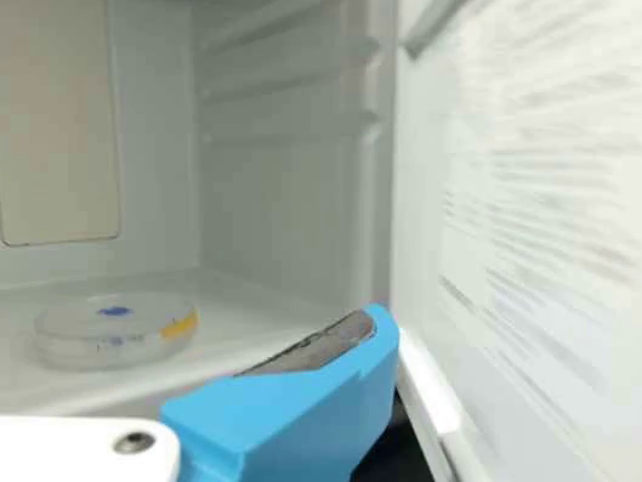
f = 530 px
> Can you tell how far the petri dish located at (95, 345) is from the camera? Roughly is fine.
Roughly 30cm
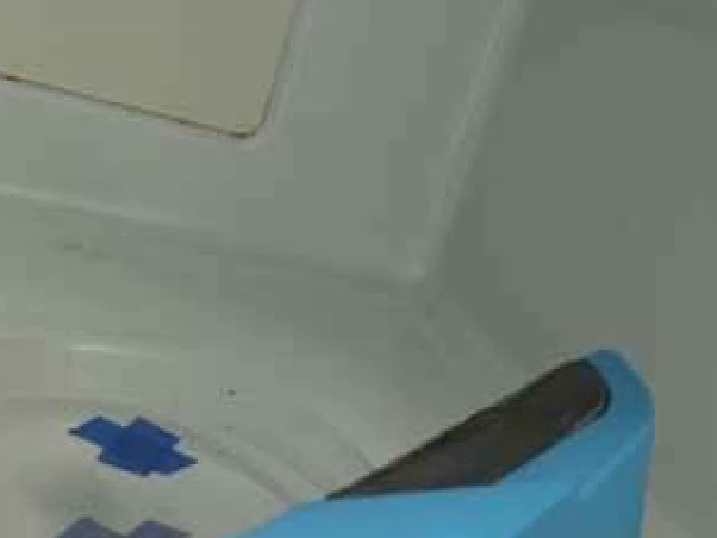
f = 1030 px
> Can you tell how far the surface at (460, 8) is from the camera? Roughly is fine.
Roughly 39cm
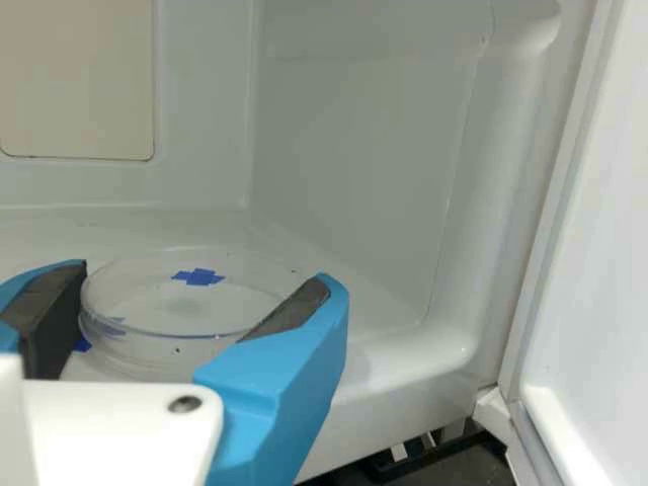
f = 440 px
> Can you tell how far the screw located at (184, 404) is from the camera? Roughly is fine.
Roughly 7cm
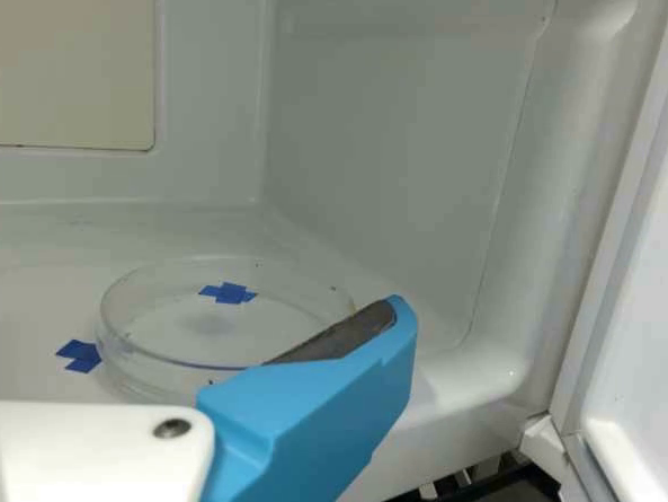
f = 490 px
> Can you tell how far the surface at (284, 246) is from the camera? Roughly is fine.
Roughly 34cm
